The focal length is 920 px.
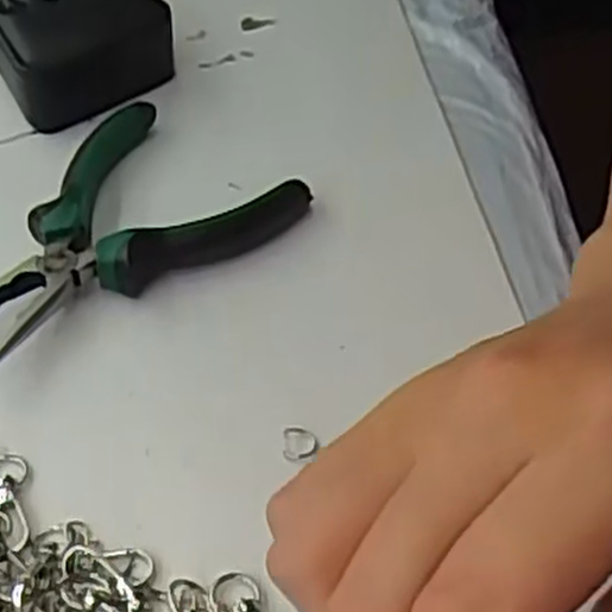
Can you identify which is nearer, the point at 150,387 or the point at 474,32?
the point at 150,387

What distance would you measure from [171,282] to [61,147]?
0.112 m

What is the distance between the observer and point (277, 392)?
330 millimetres

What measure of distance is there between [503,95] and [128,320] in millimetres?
207

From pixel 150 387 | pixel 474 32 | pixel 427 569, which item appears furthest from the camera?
pixel 474 32

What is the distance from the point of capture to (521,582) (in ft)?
0.462

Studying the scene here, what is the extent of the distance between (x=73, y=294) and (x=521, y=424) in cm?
23.2

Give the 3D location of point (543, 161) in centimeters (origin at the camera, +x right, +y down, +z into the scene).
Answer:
(9.7, -5.7, 42.5)

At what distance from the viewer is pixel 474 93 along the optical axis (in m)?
0.451

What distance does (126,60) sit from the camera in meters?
0.434

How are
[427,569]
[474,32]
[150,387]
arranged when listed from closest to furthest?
[427,569]
[150,387]
[474,32]

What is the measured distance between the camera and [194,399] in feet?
1.064

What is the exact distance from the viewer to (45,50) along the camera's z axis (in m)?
0.414

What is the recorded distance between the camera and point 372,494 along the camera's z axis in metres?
0.170

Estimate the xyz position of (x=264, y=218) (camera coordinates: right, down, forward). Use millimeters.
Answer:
(-18, -33, 375)

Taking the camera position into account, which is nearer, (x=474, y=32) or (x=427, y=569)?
(x=427, y=569)

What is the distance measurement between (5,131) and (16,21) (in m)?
0.048

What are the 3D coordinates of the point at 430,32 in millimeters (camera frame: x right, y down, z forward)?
(56, -127, 487)

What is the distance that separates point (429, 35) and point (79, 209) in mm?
207

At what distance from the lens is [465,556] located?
14.8cm

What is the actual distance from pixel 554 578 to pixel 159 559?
164 mm

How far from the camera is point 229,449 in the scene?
310mm
